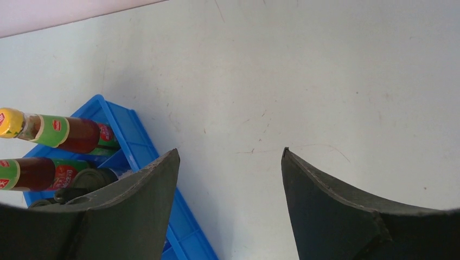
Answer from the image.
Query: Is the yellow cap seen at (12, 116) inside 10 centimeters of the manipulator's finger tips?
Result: No
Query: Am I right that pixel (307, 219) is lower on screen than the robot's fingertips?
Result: Yes
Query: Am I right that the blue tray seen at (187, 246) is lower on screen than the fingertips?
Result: Yes
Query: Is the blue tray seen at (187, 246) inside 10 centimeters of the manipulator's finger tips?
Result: No
